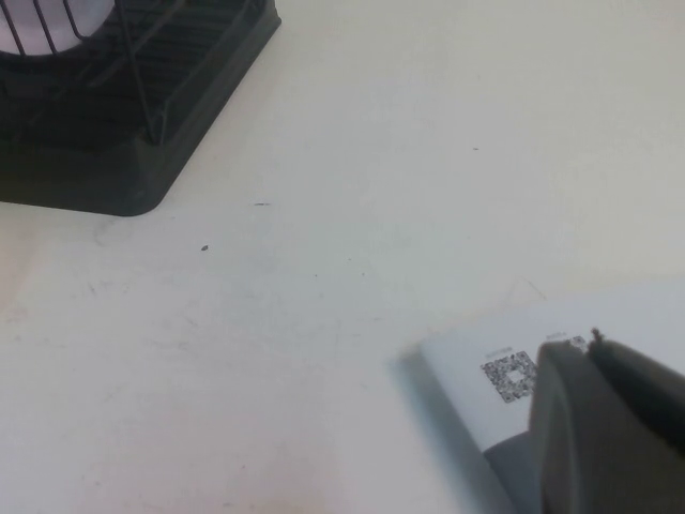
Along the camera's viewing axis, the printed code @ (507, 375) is 262 mm out.
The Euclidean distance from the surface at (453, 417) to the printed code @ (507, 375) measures 29 mm.
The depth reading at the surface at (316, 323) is 294 mm.
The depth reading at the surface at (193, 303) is 305 mm.
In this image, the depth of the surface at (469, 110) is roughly 444 mm.
